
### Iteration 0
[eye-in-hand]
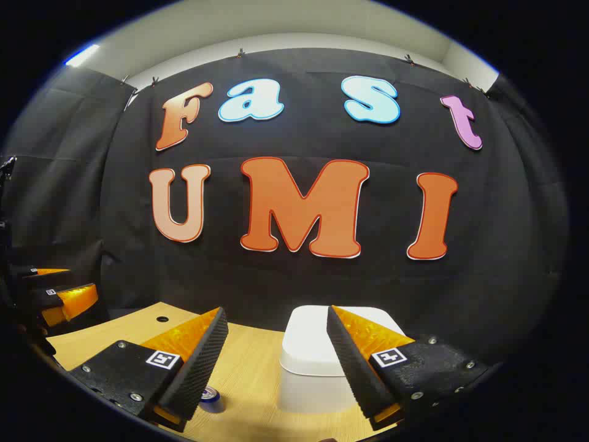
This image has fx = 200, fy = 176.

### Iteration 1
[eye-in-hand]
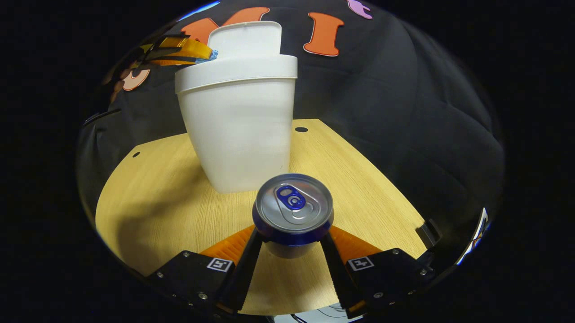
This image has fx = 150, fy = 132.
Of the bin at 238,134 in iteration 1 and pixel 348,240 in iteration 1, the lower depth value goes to pixel 348,240 in iteration 1.
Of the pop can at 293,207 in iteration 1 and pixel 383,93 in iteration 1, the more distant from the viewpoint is pixel 383,93 in iteration 1.

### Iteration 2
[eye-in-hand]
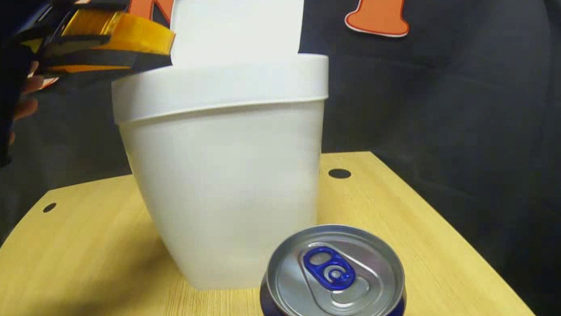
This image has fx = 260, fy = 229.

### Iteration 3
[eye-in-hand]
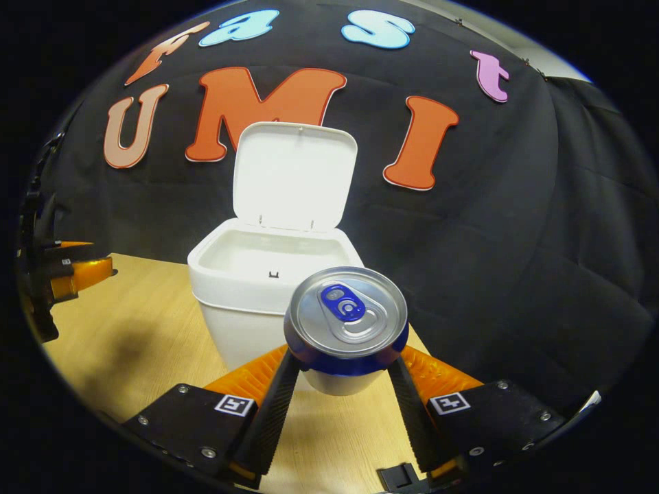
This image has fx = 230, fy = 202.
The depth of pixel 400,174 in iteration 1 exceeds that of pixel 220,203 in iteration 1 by 32.2cm.
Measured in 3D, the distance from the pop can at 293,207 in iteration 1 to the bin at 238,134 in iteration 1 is 16.5cm.
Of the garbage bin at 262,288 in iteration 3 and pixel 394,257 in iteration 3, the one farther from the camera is pixel 394,257 in iteration 3.
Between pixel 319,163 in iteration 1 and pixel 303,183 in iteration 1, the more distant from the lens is pixel 319,163 in iteration 1.
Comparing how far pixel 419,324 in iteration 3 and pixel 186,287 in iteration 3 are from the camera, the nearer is pixel 186,287 in iteration 3.
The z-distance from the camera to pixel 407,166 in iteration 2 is 66.7cm.
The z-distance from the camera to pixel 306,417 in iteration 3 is 25.3cm.
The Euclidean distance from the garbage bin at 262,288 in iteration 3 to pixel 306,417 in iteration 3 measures 27.9cm.
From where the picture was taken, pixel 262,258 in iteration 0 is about 57.7cm away.
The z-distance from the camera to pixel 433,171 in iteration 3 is 51.6cm.
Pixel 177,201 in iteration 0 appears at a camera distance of 59.9cm.
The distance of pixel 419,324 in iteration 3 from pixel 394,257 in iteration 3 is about 30.0cm.
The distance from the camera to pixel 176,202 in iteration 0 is 60.0cm.
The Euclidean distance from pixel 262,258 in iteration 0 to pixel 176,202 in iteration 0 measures 38.0cm.
